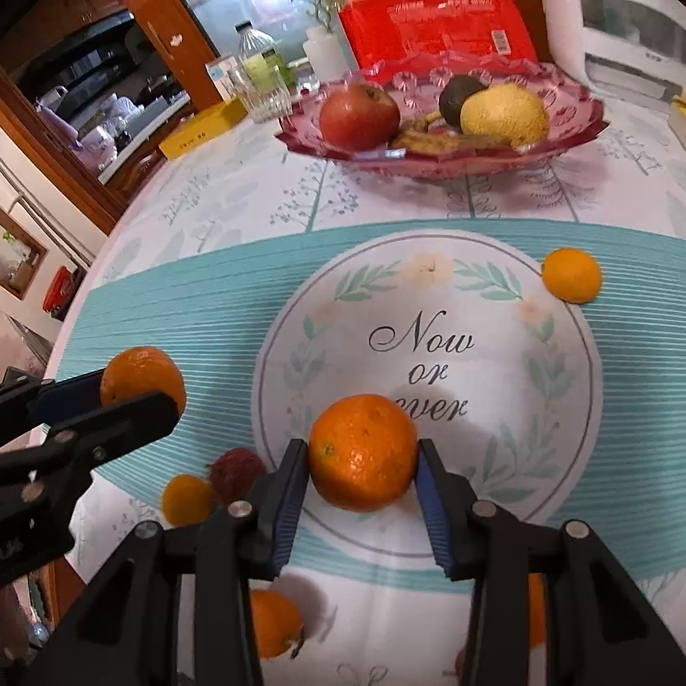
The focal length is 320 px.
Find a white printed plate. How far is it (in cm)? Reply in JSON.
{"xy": [442, 322], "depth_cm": 17.7}
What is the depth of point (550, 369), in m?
0.15
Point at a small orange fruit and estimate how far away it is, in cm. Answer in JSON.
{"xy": [363, 441], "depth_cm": 10.4}
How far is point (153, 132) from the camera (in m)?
1.02
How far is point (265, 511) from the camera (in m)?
0.08
